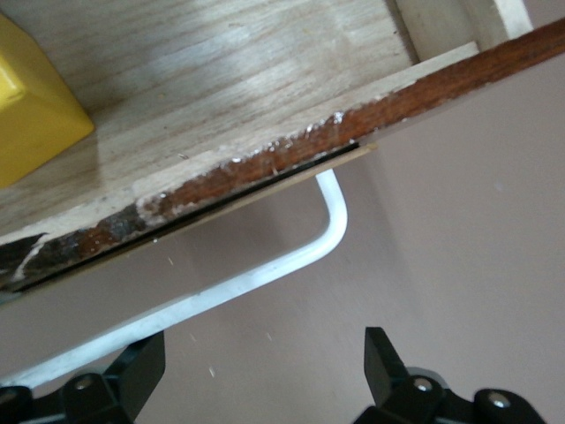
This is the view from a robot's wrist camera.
camera proximity point [213, 117] vs the handle at [296, 261]: the handle at [296, 261]
point [161, 388] depth (from camera): 0.275m
point [264, 336] distance from lens: 0.283m
lens-to-point [295, 320] distance: 0.285m
